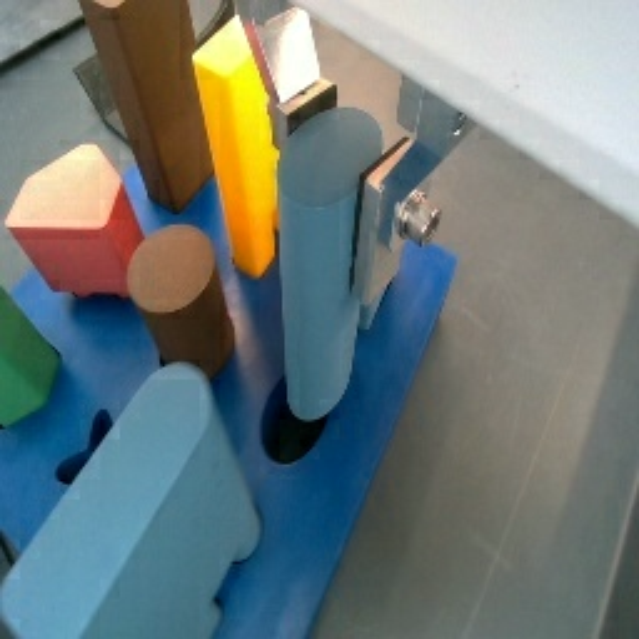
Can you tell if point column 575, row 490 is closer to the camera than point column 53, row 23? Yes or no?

yes

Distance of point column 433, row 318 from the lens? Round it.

around 0.23 m

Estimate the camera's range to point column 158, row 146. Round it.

around 0.23 m

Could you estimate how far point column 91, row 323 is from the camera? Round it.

around 0.23 m

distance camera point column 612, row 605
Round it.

around 0.21 m

